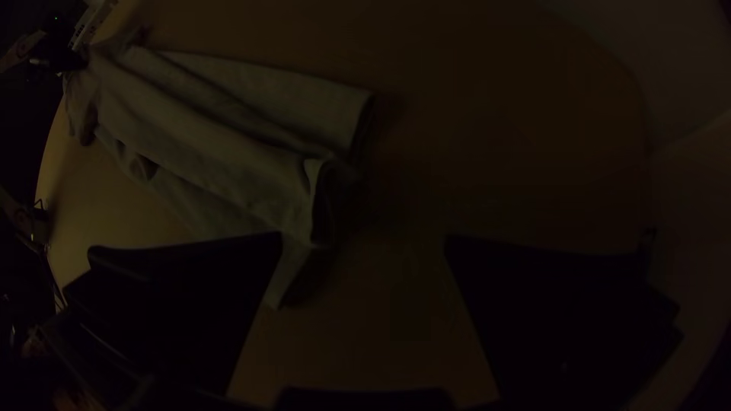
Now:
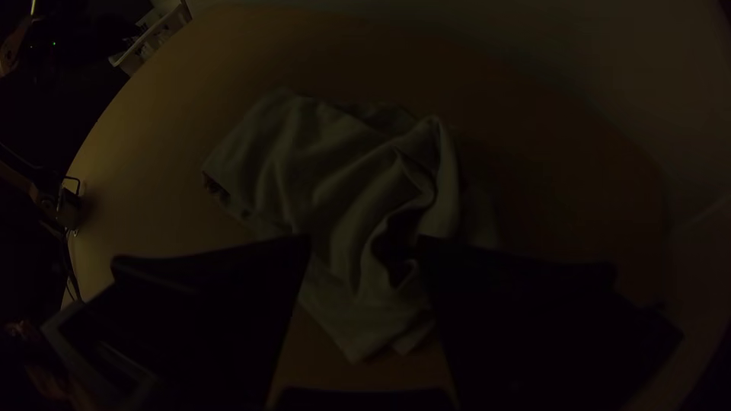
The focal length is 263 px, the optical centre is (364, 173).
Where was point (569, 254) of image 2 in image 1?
[500, 175]
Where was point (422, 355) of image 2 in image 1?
[301, 313]
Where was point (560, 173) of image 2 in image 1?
[479, 69]
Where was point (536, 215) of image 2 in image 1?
[440, 124]
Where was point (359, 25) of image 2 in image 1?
out of view
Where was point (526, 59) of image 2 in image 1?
out of view
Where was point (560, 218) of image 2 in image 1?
[480, 126]
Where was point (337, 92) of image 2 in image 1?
[212, 34]
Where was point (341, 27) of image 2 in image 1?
out of view
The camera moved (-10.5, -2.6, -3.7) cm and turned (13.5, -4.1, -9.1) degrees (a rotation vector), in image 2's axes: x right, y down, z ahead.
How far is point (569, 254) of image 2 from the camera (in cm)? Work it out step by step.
Same point in image 1: (500, 175)
Lens distortion: too large to triangulate
Estimated depth: about 20.2 cm
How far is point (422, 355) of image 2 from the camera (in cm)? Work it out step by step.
Same point in image 1: (301, 313)
Lens distortion: too large to triangulate
Estimated depth: about 18.5 cm
